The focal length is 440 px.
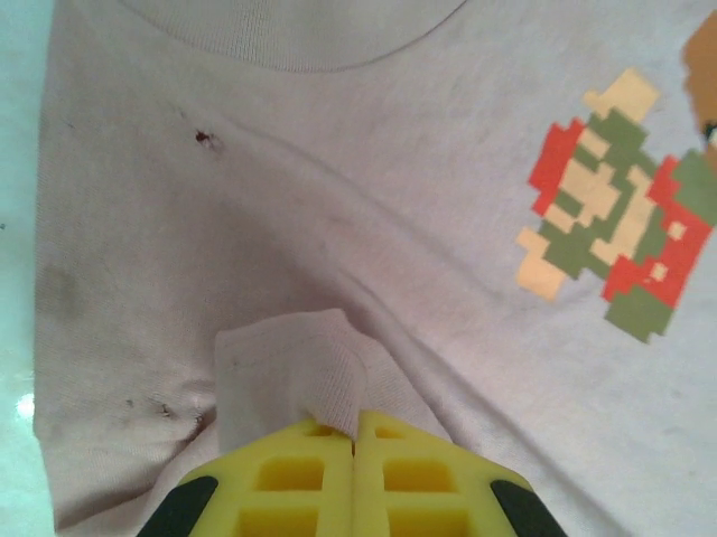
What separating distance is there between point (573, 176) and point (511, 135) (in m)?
0.033

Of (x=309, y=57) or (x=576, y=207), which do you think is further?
(x=576, y=207)

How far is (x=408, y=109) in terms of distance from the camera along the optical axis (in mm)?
153

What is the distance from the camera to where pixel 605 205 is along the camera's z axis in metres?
0.181

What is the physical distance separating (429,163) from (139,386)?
0.119m

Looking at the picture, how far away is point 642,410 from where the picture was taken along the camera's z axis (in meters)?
0.198

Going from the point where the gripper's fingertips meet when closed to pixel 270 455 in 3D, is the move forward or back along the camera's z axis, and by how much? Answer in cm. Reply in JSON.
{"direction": "back", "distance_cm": 2.2}

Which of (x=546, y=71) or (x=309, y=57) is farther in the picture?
(x=546, y=71)

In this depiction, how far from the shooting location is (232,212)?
0.139 m

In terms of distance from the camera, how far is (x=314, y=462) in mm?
71

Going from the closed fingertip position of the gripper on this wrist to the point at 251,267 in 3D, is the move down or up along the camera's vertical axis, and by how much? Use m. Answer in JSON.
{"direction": "up", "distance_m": 0.036}

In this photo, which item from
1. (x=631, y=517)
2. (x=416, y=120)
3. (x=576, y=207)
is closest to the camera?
(x=416, y=120)

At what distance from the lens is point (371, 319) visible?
0.155m

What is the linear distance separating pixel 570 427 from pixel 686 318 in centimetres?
7.7

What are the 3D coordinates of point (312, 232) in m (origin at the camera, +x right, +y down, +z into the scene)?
(-0.013, -0.013, 0.147)

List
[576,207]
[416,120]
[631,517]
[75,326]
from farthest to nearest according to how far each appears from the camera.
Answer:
1. [631,517]
2. [576,207]
3. [416,120]
4. [75,326]

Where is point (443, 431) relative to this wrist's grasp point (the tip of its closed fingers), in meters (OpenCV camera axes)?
(0.032, 0.022, 0.062)

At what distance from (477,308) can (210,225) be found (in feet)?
0.332

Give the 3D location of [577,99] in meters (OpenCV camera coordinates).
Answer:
(0.089, -0.068, 0.172)

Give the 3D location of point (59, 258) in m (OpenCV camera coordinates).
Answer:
(-0.083, -0.004, 0.125)

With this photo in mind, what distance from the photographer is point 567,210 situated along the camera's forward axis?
0.175 metres

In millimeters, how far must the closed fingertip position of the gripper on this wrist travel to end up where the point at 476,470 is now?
33

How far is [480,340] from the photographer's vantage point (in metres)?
0.169

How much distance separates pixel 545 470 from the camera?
0.606ft

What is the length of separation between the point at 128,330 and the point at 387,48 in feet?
0.402

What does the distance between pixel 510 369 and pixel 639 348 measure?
68 millimetres

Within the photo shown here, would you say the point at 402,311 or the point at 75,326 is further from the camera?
the point at 402,311
